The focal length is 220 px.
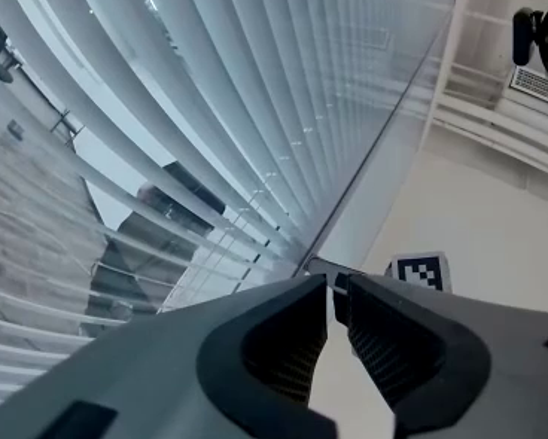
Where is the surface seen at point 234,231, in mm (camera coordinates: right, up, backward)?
(-36, -11, -214)

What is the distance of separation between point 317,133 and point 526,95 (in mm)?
1666

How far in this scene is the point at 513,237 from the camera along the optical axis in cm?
92.3

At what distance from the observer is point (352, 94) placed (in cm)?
24.2

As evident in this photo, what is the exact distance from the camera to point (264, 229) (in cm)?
24.7

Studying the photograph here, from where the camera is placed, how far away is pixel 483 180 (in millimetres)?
1094

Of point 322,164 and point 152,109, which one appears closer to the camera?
point 152,109

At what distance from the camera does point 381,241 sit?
125.0 cm

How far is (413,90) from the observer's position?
0.452 metres

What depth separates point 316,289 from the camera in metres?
0.102

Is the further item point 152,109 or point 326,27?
point 326,27

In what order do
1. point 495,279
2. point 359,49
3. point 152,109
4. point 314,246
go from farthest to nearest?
point 495,279 > point 314,246 > point 359,49 > point 152,109

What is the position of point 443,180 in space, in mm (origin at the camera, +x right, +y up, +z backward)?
(1123, 222, -1214)

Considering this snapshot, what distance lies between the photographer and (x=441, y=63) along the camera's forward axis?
0.645 metres

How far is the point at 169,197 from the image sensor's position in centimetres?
14.9

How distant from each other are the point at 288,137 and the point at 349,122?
0.416 feet

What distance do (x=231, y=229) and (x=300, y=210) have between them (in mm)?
105

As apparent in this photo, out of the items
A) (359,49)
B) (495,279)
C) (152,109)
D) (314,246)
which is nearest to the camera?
(152,109)

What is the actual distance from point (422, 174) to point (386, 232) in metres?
0.505

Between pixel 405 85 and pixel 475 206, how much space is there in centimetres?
122.9

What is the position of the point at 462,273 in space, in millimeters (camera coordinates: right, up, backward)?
(1040, -370, -1015)

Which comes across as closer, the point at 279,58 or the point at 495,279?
the point at 279,58

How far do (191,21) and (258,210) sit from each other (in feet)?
0.538
